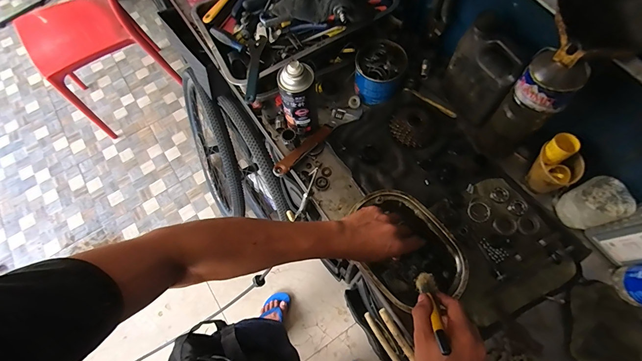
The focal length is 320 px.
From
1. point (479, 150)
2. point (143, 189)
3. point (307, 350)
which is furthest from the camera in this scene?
point (143, 189)

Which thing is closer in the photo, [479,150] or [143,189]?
[479,150]

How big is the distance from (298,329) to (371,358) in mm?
313

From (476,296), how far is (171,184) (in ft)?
4.863

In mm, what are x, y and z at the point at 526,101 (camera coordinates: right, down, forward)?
(307, -118, 480)

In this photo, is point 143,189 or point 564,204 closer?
point 564,204

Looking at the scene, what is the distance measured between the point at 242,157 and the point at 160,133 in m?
0.779

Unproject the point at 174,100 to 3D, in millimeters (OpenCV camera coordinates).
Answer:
(-832, -453, 1825)

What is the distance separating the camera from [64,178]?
1645mm

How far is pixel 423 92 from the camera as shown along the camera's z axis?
713 millimetres

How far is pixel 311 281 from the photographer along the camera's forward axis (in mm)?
1388

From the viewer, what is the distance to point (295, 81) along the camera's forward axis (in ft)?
1.754

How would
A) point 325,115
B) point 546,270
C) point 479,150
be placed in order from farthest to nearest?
point 325,115
point 479,150
point 546,270

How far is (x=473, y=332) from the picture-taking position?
1.295 ft

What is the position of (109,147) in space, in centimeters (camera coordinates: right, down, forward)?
(-112.6, -17.3, 170.6)

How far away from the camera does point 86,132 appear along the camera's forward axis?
1735mm

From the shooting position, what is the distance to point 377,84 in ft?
2.104

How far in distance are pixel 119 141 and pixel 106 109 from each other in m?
0.288

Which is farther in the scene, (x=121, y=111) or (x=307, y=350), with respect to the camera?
(x=121, y=111)

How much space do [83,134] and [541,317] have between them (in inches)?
82.50

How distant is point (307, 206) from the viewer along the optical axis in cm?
65.8

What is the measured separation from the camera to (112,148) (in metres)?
1.704

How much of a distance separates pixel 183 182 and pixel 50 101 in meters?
0.995
